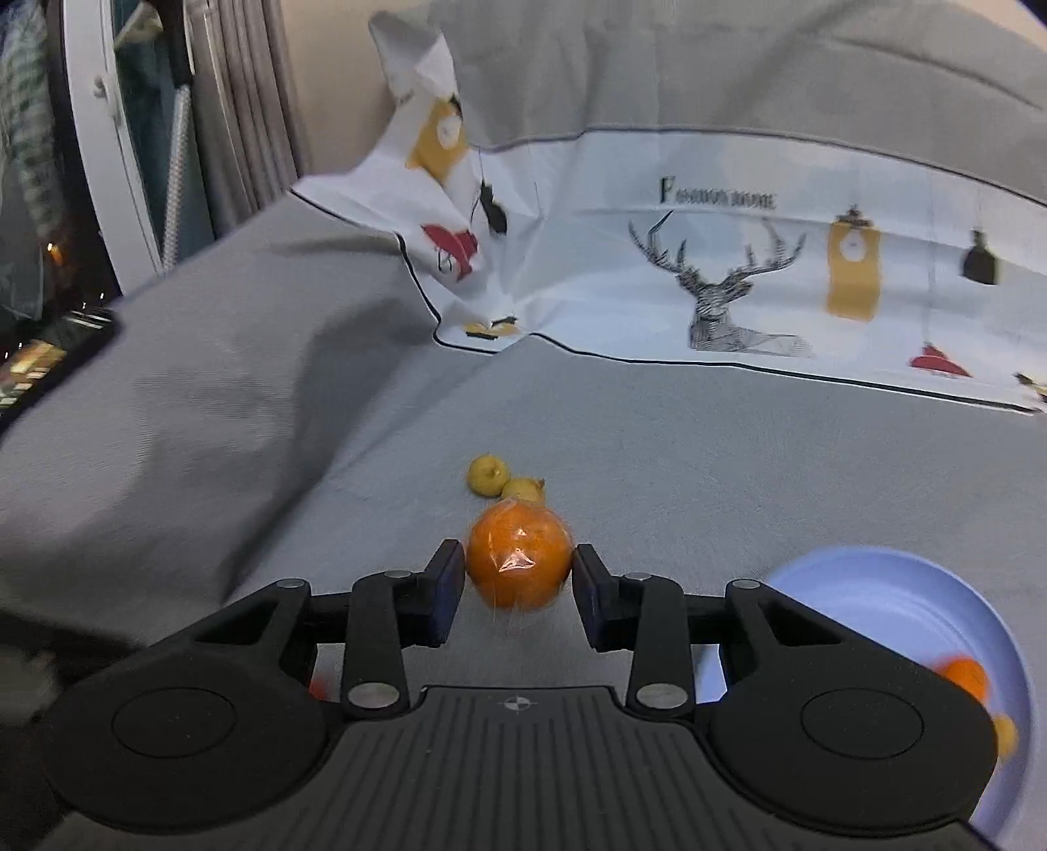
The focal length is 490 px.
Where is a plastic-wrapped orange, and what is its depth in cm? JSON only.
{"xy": [517, 554], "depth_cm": 12.9}
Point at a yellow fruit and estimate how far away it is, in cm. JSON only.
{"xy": [489, 474], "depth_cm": 30.6}
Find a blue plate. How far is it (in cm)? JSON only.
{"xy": [896, 598], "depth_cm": 19.8}
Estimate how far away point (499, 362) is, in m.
0.42
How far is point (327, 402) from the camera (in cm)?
33.8
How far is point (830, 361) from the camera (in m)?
0.39
